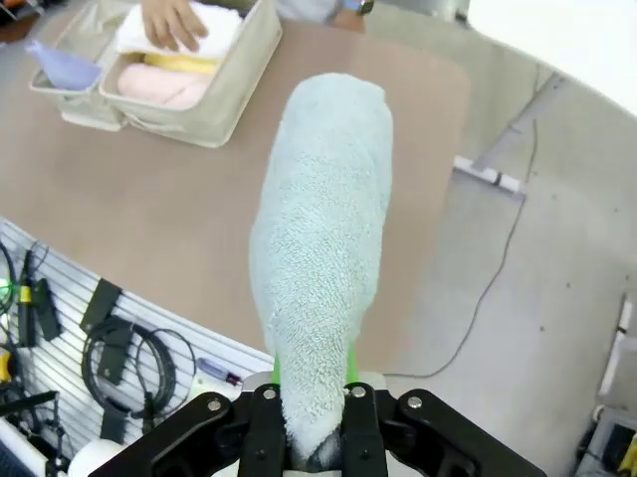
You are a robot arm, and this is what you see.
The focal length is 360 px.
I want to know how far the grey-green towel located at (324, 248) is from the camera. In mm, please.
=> From the viewpoint of this photo, the grey-green towel located at (324, 248) is 124 mm away.
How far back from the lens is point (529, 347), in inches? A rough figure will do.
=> The estimated depth of point (529, 347) from the camera is 53 in.
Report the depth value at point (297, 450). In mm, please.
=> The camera sees point (297, 450) at a depth of 88 mm.
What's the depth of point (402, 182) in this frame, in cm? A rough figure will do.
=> The estimated depth of point (402, 182) from the camera is 55 cm.
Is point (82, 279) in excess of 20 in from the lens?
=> yes
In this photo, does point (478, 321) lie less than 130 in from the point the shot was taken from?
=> yes
